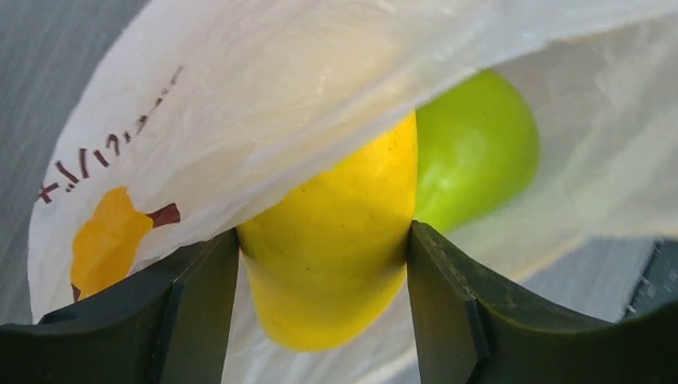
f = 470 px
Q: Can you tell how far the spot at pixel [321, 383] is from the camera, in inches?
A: The spot at pixel [321, 383] sits about 11.6 inches away.
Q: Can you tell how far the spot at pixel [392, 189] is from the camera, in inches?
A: The spot at pixel [392, 189] sits about 5.0 inches away.
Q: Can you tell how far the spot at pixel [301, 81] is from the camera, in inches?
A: The spot at pixel [301, 81] sits about 4.3 inches away.
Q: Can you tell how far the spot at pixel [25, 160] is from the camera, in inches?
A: The spot at pixel [25, 160] sits about 10.9 inches away.
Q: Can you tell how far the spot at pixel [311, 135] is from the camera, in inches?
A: The spot at pixel [311, 135] sits about 4.3 inches away.
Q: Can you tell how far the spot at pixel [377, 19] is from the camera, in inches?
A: The spot at pixel [377, 19] sits about 4.3 inches away.
